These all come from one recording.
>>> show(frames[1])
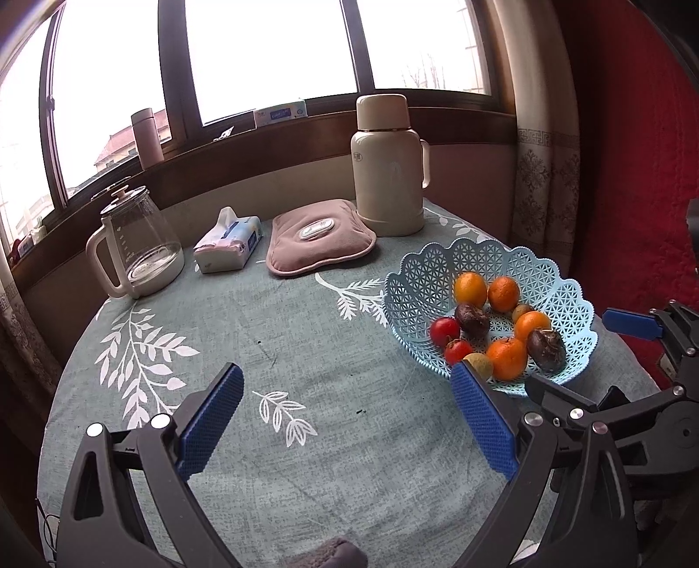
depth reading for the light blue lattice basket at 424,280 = 297 mm
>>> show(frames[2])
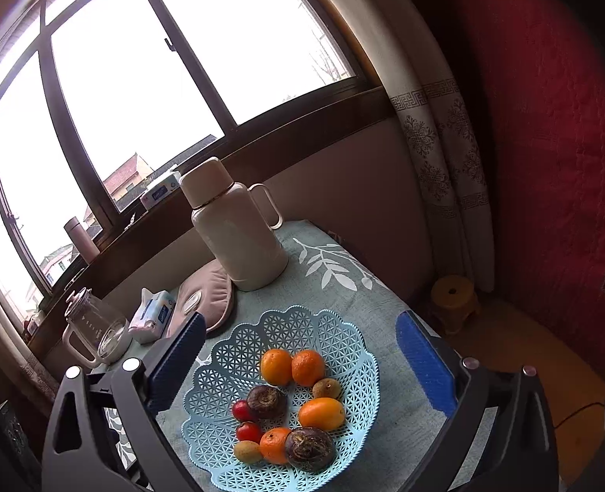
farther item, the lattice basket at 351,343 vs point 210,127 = point 210,127
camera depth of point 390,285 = 941 mm
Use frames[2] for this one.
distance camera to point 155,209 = 576 mm
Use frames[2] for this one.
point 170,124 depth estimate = 637 mm
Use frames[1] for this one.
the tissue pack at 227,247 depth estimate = 412 mm
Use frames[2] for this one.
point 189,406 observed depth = 205 mm
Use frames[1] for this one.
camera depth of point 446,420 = 187 mm
